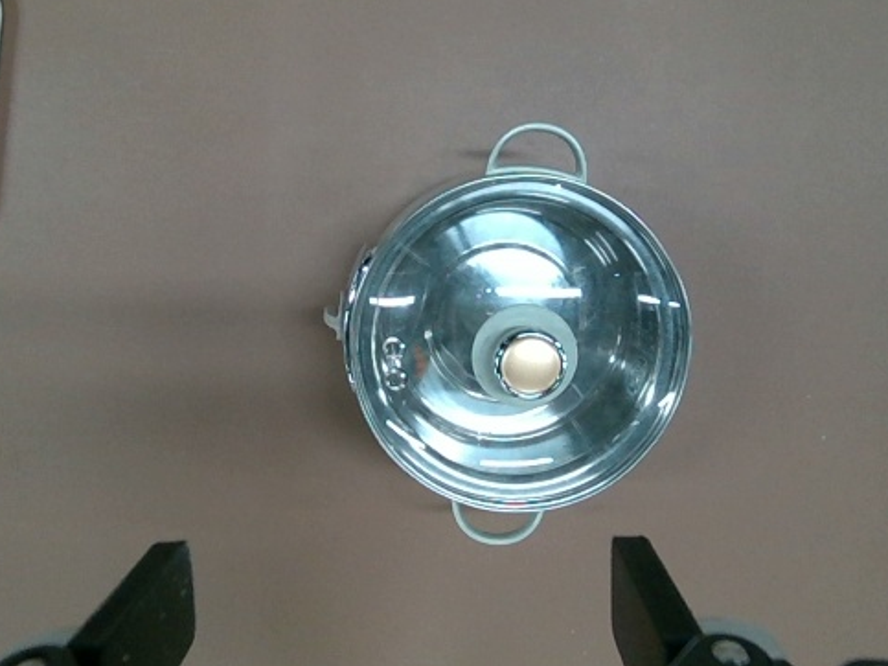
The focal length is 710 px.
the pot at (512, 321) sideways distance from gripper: Right by 54 mm.
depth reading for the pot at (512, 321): 456 mm.
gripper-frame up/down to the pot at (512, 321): Up by 7 mm.
